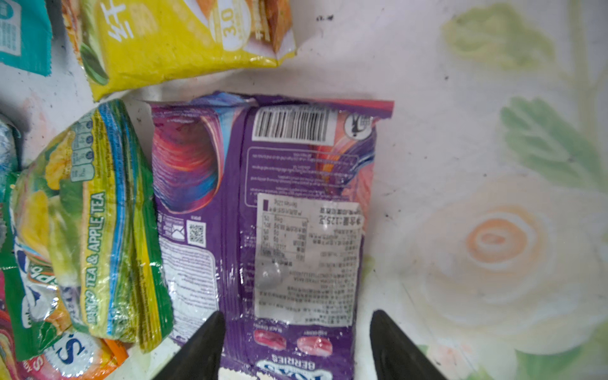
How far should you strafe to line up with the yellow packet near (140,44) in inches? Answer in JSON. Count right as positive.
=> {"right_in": -3.1}
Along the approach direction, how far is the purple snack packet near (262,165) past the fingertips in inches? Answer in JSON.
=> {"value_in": 1.0}
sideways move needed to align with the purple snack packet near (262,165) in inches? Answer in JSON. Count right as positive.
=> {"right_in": -0.6}
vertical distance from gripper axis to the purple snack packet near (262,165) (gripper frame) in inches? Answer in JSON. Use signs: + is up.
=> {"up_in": 2.3}
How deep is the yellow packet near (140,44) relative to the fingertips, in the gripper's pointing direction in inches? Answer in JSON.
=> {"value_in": 2.4}
